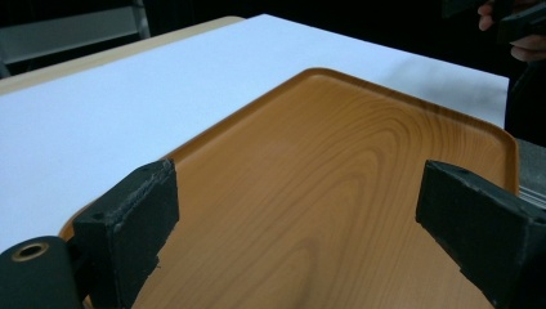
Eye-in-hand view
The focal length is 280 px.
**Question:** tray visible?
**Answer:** Yes

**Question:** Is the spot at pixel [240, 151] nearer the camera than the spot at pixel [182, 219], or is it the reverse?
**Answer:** The spot at pixel [182, 219]

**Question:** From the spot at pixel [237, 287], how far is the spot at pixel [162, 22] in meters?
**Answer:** 1.93 m

